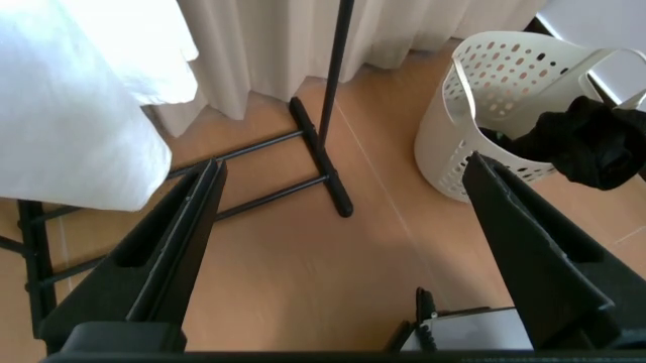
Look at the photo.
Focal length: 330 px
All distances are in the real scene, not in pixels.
Question: How far apart, point to point, are the spot at <362, 137> and the spot at <468, 295>?
Answer: Approximately 53.9 centimeters.

Question: what depth is the spot at <468, 295> at
Answer: Approximately 86.4 centimeters.

Question: Are the camera and the spot at <415, 281> more than 50 centimeters apart? Write 1 for yes and 0 for no.
Answer: 1

Question: For this image, determine the depth of the spot at <502, 70>.
Answer: Approximately 92.0 centimeters.

Question: How far from the spot at <444, 177> is the spot at <415, 281>?
Answer: Approximately 28.7 centimeters.

